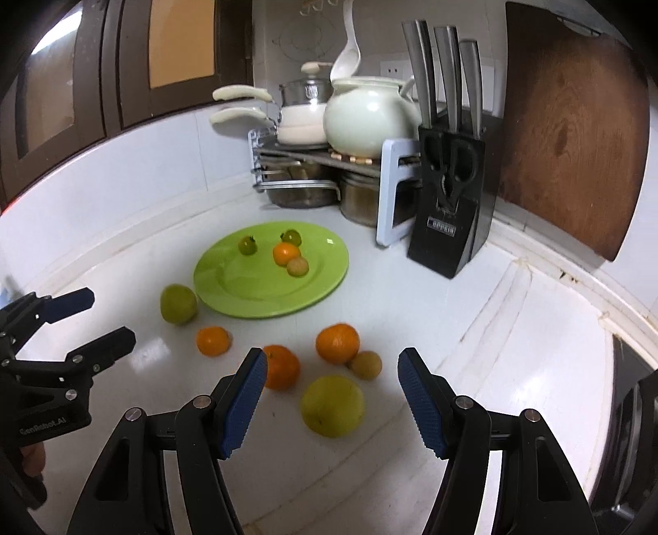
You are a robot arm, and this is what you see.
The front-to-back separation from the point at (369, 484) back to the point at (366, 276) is 0.19 m.
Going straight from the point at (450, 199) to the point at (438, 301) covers 0.13 m.
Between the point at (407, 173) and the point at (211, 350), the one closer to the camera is the point at (211, 350).
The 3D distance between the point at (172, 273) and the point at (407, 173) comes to 0.40 m.
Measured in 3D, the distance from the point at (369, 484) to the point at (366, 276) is 0.25 m.
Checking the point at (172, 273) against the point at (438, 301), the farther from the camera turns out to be the point at (172, 273).
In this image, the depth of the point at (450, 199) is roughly 0.28 m.
